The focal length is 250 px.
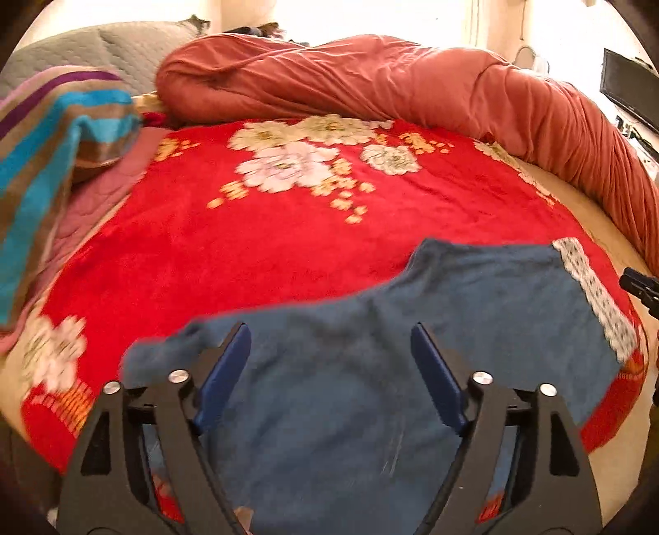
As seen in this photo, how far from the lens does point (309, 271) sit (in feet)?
0.77

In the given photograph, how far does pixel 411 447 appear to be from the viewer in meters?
0.12

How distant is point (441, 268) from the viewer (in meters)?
0.22

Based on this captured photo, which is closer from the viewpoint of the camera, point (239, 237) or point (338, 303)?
point (338, 303)

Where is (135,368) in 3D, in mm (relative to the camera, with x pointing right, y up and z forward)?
(-116, -63, 109)

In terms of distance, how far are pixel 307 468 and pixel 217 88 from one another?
2.620 ft

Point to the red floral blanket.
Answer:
(247, 247)

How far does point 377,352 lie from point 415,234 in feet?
0.52

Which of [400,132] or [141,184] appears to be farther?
[400,132]

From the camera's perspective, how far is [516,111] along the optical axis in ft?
1.51

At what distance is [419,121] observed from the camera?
52.9 cm

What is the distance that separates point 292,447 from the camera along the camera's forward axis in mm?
113

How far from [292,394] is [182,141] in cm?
58.1

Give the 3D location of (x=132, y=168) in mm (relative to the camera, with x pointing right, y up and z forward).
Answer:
(-422, 203, 393)

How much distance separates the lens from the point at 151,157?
43.1 cm

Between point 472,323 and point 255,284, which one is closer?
point 472,323

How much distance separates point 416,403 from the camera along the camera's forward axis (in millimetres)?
144

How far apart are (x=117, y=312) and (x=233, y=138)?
0.41 meters
